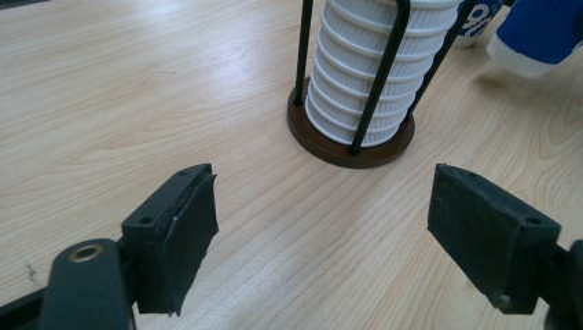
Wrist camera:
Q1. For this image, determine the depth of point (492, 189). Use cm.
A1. 7.9 centimetres

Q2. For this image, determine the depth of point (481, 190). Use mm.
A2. 78 millimetres

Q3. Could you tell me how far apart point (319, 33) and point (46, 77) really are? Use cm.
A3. 23.6 centimetres

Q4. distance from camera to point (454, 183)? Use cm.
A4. 8.6 centimetres

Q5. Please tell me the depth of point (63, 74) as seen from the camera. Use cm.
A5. 25.7 centimetres

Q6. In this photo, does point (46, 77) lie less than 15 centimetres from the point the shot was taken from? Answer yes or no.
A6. no

